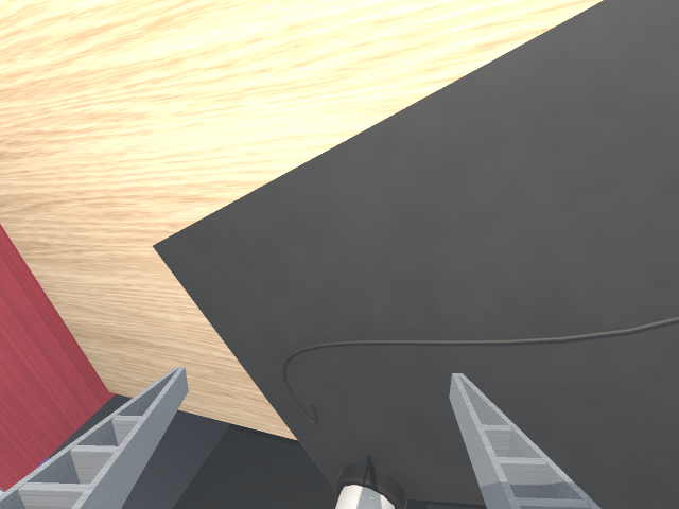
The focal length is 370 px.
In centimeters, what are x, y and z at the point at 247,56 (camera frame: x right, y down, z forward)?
(-6.3, -13.6, 25.2)

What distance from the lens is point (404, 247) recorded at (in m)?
0.280

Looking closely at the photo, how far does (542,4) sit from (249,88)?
7.23 inches

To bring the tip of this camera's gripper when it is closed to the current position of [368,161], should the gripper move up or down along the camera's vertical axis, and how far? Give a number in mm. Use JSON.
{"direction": "up", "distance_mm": 108}

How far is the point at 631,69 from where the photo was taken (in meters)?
0.184

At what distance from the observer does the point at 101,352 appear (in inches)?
21.94

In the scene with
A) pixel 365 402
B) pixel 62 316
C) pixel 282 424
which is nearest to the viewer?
pixel 365 402

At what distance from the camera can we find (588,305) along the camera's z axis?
251mm

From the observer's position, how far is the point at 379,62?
22.4cm

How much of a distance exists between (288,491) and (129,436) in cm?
80.6

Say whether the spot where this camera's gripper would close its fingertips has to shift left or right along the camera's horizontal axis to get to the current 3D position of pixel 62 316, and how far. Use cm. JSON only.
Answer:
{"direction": "left", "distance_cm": 40.5}

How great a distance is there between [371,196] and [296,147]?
67 mm

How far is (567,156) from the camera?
0.212 metres

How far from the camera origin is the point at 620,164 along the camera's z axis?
205mm

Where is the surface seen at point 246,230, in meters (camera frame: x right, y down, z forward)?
(-0.083, -0.021, 0.329)

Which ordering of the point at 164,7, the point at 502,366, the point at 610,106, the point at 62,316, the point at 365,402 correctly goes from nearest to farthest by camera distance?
the point at 610,106, the point at 164,7, the point at 502,366, the point at 365,402, the point at 62,316

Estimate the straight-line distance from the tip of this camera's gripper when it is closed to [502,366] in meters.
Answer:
0.232

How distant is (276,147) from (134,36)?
0.442 ft

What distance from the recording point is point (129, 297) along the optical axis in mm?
453

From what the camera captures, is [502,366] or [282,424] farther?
[282,424]

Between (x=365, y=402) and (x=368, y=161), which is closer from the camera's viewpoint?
(x=368, y=161)

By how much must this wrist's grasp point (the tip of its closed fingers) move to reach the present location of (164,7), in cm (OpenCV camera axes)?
(-11.4, -21.5, 13.2)

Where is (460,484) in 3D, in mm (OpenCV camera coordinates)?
(131, 248, 397)

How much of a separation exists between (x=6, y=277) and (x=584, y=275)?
0.649 metres

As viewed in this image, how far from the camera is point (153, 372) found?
1.734ft

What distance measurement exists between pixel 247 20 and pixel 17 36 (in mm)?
232
